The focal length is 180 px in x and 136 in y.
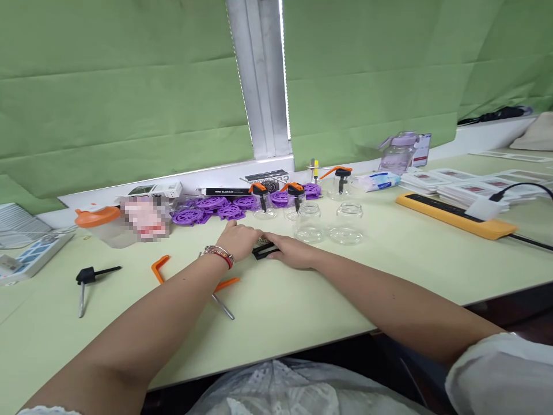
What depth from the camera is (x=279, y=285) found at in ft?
1.078

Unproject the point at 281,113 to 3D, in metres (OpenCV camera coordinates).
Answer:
(0.015, -0.432, 0.645)

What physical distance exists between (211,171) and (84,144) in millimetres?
354

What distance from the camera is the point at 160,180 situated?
59.8 cm

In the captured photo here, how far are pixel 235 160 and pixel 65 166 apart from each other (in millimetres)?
491

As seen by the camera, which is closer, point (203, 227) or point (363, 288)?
point (363, 288)

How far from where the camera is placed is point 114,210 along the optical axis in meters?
0.421

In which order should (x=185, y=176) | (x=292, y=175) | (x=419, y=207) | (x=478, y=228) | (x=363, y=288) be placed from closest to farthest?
(x=363, y=288)
(x=478, y=228)
(x=419, y=207)
(x=185, y=176)
(x=292, y=175)

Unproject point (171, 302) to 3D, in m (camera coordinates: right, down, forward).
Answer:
(-0.127, 0.152, 0.209)

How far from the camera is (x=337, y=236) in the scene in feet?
1.465

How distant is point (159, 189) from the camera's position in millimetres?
532

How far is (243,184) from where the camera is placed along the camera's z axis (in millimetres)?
680

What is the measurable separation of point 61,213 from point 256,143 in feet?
2.527

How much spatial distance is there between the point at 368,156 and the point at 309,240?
59.9 cm

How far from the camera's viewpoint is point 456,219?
45.7 centimetres

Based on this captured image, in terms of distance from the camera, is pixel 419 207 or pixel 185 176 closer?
pixel 419 207

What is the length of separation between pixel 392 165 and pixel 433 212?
1.075 ft

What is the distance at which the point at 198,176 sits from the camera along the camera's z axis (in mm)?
642

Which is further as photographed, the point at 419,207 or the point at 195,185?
the point at 195,185

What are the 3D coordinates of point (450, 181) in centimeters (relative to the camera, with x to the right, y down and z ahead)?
(49.0, -9.8, 58.3)

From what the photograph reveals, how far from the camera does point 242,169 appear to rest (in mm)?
677

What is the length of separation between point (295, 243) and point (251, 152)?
1.551ft

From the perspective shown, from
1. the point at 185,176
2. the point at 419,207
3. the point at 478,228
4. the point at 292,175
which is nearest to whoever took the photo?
the point at 478,228
